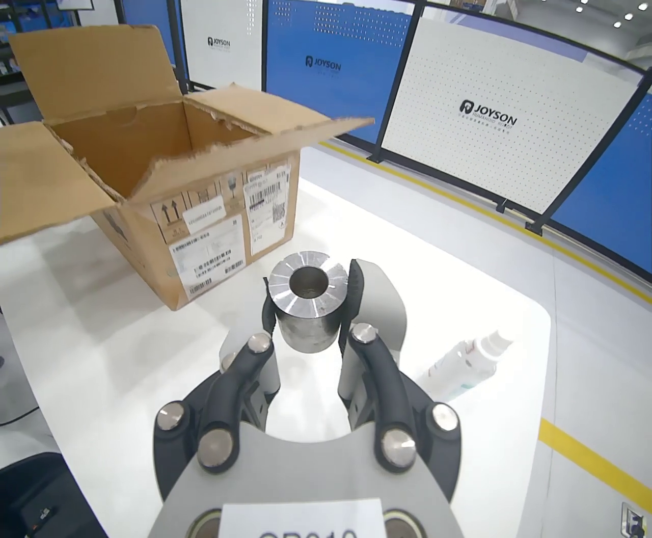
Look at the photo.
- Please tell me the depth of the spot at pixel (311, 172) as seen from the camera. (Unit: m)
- Roughly 1.97 metres.
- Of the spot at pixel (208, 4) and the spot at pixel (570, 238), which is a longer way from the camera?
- the spot at pixel (208, 4)
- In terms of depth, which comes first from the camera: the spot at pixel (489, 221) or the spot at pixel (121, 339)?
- It looks like the spot at pixel (121, 339) is nearer.
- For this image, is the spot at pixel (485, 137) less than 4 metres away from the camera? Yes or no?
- Yes.
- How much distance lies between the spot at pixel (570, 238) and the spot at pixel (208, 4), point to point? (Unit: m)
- Around 4.11 metres.
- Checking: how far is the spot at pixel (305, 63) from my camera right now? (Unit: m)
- 2.23 metres from the camera.
